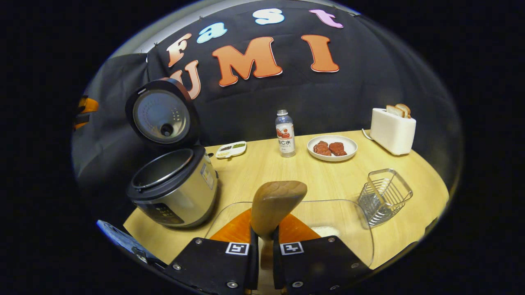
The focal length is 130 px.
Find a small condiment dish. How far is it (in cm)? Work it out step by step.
Location: (231, 149)
Edge pixels: (215, 153), (246, 147)
Size in the image = sqrt((246 - 215)^2 + (153 - 147)^2) = 32 px
Actual size: about 16.8 cm
Distance from the camera = focal length * actual size / size in the image = 130 * 16.8 / 32 = 68.2 cm
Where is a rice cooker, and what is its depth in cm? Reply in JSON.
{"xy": [174, 194], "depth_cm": 18.8}
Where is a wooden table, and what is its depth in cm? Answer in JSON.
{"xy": [262, 168], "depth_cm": 47.0}
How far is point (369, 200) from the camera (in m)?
0.171
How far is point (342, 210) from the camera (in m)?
0.222
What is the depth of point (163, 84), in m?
0.209
